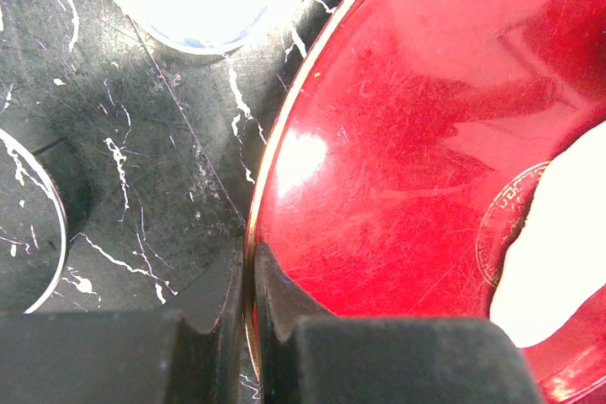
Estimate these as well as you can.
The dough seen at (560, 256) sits 6.3 in from the gripper's fingertips.
